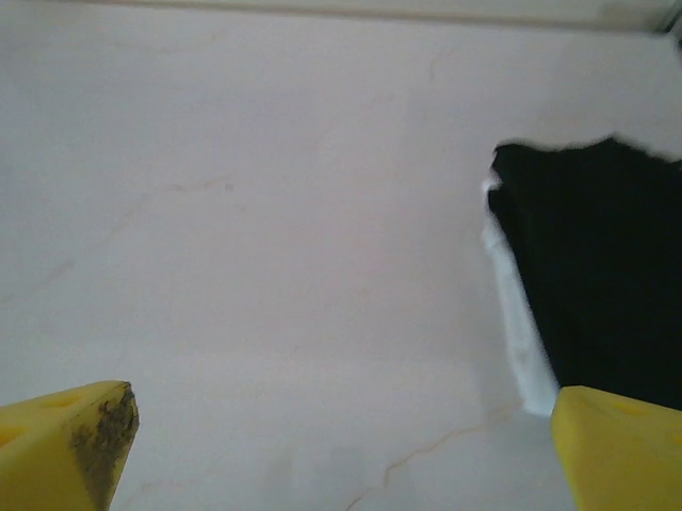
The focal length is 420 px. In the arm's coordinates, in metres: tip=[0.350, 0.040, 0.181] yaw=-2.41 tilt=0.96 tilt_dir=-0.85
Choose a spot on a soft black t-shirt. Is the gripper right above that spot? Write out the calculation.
Soft black t-shirt: pixel (598, 277)
Where the gripper would land: (341, 450)
Error right in the picture ≈ 0.143 m
Error up in the picture ≈ 0.086 m
Picture right, in the arm's axes = (cos(yaw), sin(yaw)) = (cos(-2.41), sin(-2.41)) = (-0.744, -0.668)
Picture up, in the arm's axes = (-sin(yaw), cos(yaw)) = (0.668, -0.744)
Move = error right × picture right + error up × picture up = 0.143 × (-0.744, -0.668) + 0.086 × (0.668, -0.744) = (-0.049, -0.160) m
Goal = tip + move = (0.350, 0.040) + (-0.049, -0.160) = (0.301, -0.120) m
Distance to move = √((-0.049)² + (-0.160)²) = 0.167 m
Lined up (within 0.02 m)? 0.167 ≥ 0.02, so no
